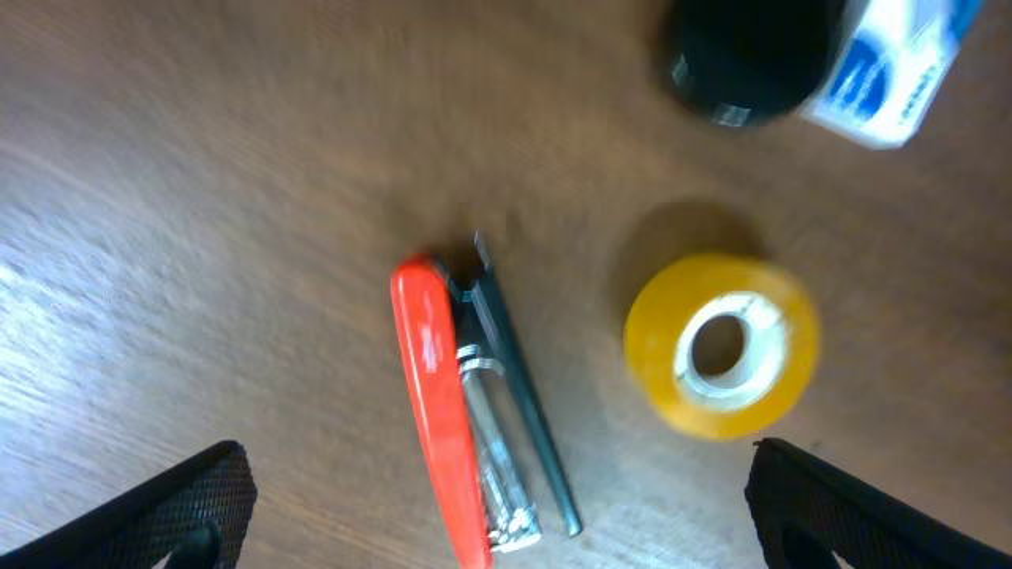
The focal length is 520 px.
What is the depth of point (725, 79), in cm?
13.8
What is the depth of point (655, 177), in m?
0.159
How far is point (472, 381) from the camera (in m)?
0.150
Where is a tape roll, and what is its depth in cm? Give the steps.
Location: (718, 405)
Edge pixels: (625, 346), (818, 346)
Apparent size = 818 − 625 = 193 px
Real size ≈ 5.7 cm
Distance from the camera = focal length × real size / apparent size = 520 × 5.7 / 193 = 15.4 cm
